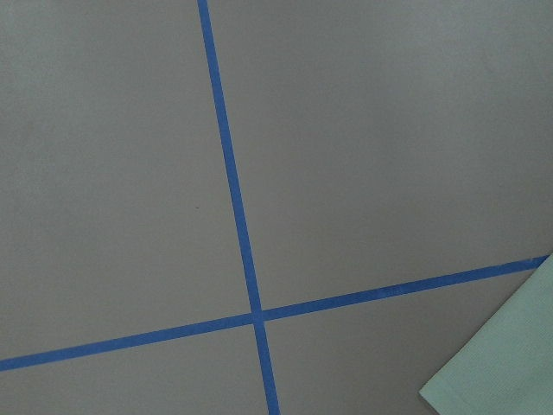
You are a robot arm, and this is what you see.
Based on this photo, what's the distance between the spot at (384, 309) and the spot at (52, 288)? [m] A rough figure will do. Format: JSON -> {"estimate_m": 0.32}
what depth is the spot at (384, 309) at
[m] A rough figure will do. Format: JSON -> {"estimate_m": 0.39}
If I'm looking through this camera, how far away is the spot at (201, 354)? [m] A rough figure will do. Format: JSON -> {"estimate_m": 0.38}
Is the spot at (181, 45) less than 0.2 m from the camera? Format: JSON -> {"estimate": false}
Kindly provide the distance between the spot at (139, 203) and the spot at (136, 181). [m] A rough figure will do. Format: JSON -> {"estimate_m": 0.02}
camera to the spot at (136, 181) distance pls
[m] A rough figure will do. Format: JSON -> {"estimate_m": 0.41}
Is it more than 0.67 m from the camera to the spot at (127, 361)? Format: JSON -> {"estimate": false}
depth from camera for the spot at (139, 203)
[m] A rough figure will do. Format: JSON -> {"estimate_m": 0.40}
